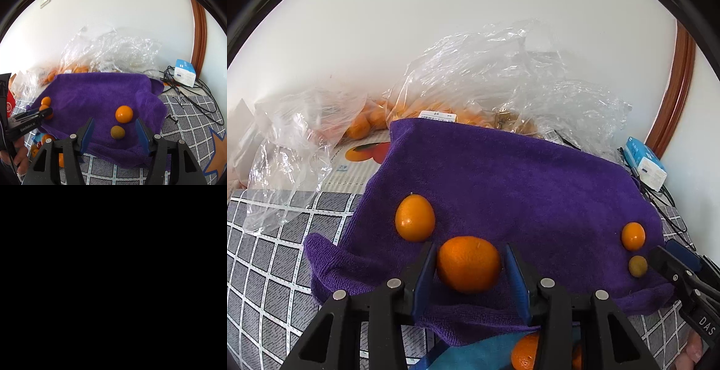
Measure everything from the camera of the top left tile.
the small brownish-yellow fruit at x=118, y=132 span across (m)	0.025
measured distance the small brownish-yellow fruit at x=118, y=132 to the tissue pack at x=184, y=72 (m)	0.289
camera-nearest of the small brownish-yellow fruit at x=118, y=132 and the tissue pack at x=184, y=72	small brownish-yellow fruit
